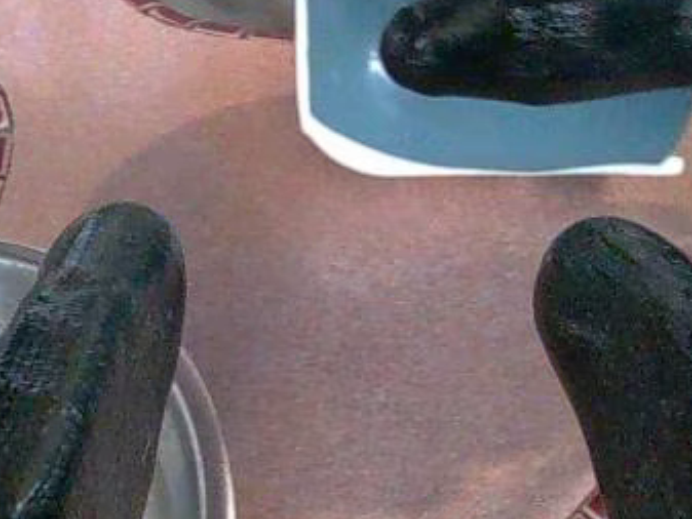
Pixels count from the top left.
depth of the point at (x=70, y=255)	87 millimeters
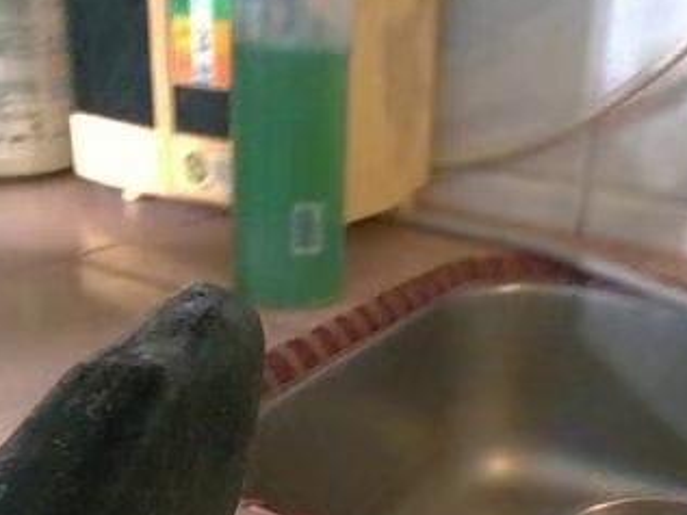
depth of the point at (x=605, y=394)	554 millimeters
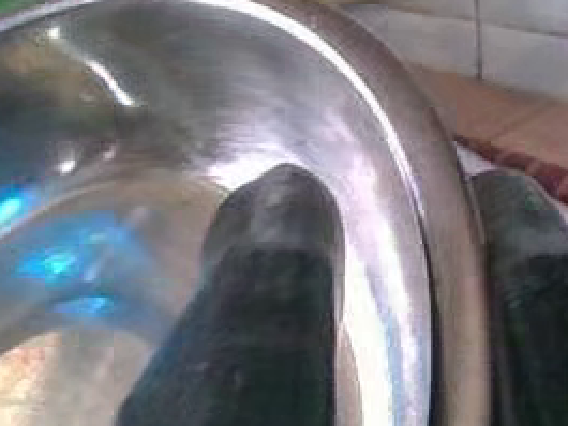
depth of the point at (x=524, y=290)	74 millimeters
